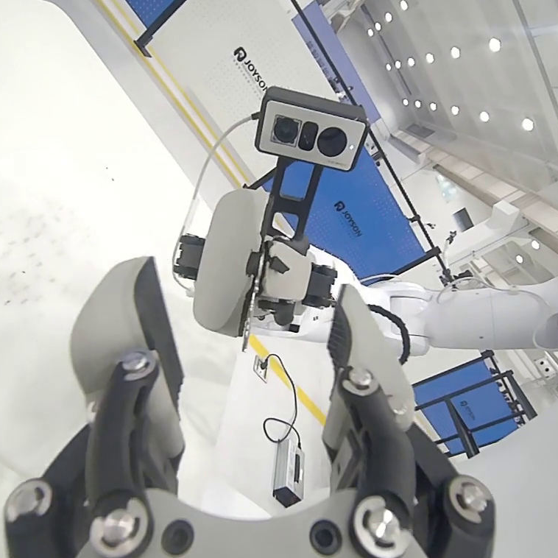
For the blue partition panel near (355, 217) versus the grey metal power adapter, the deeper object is the blue partition panel.
